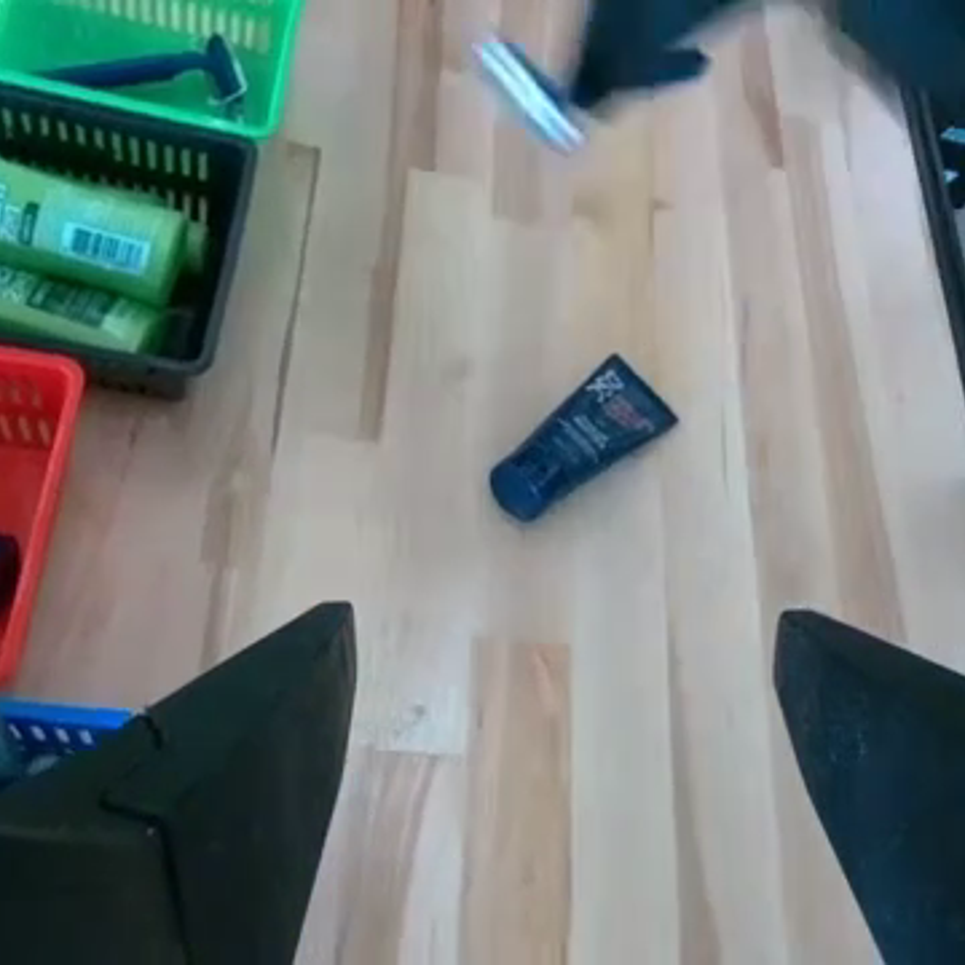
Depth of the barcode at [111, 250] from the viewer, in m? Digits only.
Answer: 0.321
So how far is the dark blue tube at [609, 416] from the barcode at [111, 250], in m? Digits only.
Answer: 0.214
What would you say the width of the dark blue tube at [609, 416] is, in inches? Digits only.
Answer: 1.3
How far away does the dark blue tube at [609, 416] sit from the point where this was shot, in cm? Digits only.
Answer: 39.1
